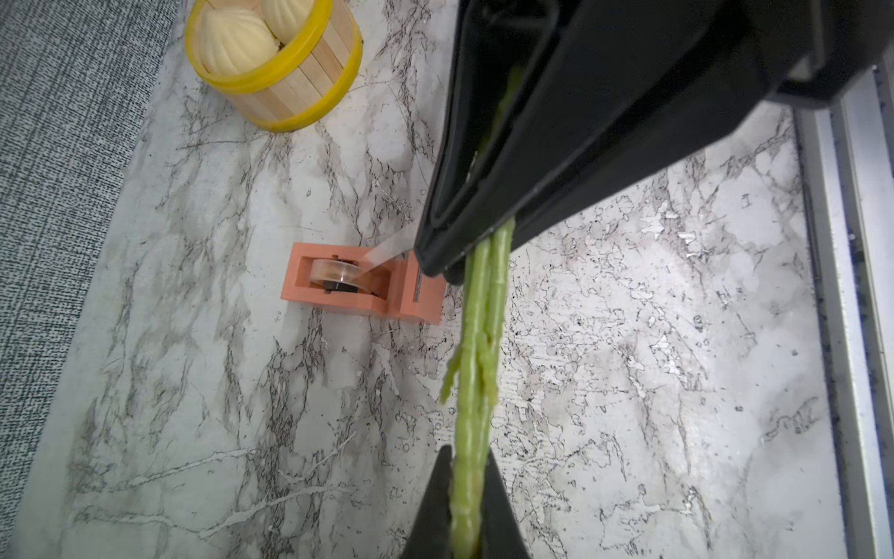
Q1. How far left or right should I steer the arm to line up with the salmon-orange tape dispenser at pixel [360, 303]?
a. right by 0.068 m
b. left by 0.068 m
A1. b.

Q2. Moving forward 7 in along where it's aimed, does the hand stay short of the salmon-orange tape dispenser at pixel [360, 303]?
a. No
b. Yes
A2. a.

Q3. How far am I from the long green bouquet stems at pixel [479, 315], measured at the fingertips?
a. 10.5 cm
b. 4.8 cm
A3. b.

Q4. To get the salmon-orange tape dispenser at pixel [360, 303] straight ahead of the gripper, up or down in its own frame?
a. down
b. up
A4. a.

